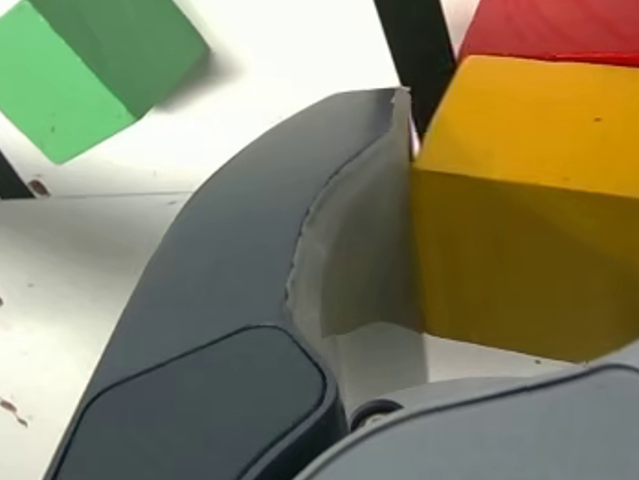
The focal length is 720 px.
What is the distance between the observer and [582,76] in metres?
0.118

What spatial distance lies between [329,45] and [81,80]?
6.6cm

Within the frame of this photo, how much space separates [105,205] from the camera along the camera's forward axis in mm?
290

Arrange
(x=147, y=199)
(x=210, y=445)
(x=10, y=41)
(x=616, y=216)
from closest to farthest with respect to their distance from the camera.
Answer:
(x=210, y=445), (x=616, y=216), (x=10, y=41), (x=147, y=199)

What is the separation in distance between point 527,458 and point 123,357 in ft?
0.141

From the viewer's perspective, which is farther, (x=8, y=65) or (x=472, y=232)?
(x=8, y=65)

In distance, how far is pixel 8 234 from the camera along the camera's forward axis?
0.330 meters

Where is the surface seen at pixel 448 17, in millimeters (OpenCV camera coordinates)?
(34, -58, 180)

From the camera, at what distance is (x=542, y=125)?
11.1cm

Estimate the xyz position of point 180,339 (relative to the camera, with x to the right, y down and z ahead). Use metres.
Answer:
(-0.014, 0.010, 0.079)

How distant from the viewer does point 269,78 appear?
0.216 metres

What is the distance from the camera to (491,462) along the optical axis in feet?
0.188

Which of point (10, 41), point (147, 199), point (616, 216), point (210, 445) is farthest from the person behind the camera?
point (147, 199)

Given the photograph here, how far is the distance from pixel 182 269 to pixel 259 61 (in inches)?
5.41

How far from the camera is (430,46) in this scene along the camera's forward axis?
188mm

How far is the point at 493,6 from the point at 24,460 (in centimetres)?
48.1

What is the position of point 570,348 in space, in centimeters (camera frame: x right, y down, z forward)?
(4.1, 1.8, 11.5)

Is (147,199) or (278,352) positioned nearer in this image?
(278,352)

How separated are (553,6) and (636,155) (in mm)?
62

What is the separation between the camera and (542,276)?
0.360 feet

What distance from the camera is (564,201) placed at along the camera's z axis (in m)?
0.101

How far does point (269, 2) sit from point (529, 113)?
107mm

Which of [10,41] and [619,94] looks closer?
[619,94]
